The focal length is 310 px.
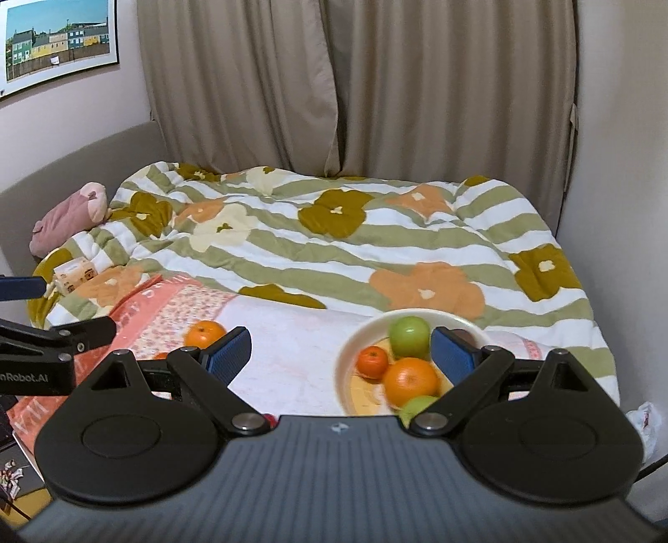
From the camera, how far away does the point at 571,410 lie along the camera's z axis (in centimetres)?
4.9

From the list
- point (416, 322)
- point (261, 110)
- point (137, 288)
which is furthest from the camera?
point (261, 110)

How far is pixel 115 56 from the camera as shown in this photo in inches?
41.96

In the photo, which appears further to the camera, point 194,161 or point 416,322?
point 194,161

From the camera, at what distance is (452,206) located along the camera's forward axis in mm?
1126

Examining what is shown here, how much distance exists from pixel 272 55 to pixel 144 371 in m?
1.418

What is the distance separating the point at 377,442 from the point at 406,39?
1.350 metres

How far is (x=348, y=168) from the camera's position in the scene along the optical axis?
1342mm

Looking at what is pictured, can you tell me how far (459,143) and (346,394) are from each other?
123.4cm

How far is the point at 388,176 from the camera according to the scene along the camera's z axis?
1.384 metres

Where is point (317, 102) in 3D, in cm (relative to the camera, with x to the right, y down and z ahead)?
(-8.5, -61.7, 112.0)

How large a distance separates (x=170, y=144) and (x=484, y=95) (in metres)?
1.675

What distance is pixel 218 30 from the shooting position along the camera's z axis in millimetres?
1113

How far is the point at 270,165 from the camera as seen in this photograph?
1.449 metres

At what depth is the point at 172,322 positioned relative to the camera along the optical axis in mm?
432

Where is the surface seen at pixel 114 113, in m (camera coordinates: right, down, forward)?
(-1.207, -0.783, 1.212)

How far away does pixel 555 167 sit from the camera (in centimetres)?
107.1

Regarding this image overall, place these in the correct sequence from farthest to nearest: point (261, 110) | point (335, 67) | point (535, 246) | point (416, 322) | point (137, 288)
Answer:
point (261, 110)
point (335, 67)
point (535, 246)
point (137, 288)
point (416, 322)

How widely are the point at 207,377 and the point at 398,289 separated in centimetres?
69.3

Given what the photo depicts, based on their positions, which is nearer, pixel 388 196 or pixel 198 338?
pixel 198 338

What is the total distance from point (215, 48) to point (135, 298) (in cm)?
134.0

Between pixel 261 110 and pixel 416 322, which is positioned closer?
pixel 416 322

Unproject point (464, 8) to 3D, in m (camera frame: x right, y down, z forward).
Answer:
(0.500, -0.991, 0.856)
